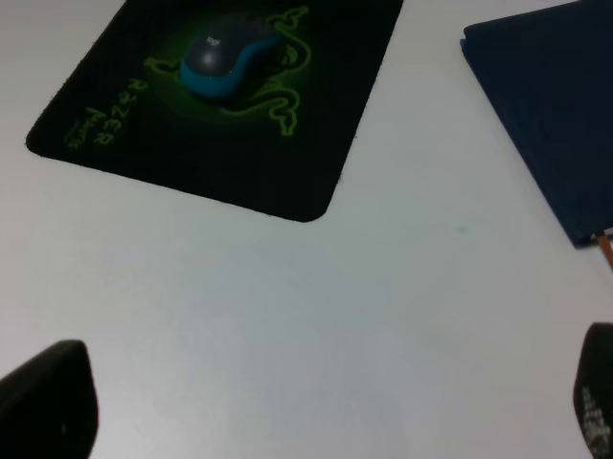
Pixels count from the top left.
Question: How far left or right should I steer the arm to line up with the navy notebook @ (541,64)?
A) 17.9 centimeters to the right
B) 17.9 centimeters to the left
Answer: A

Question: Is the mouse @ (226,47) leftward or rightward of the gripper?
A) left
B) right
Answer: A

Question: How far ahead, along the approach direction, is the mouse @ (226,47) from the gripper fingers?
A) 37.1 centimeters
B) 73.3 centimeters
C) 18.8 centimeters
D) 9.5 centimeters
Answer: A

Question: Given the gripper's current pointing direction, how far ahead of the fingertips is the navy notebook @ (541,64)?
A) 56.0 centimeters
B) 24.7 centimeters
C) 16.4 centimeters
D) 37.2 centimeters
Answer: D

